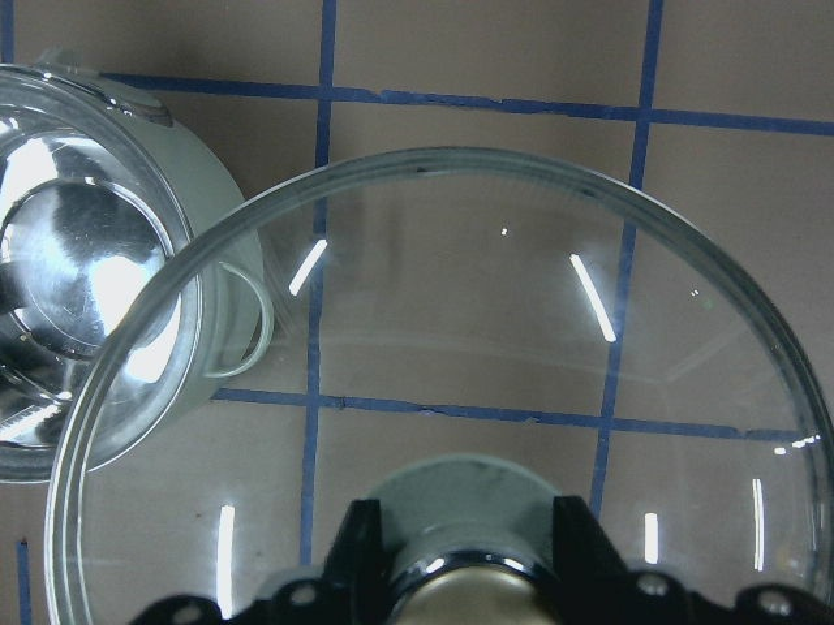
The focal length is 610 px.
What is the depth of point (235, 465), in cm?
50.0
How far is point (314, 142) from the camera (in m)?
0.454
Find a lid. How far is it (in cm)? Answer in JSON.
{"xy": [511, 306], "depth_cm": 46.6}
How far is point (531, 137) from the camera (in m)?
0.449
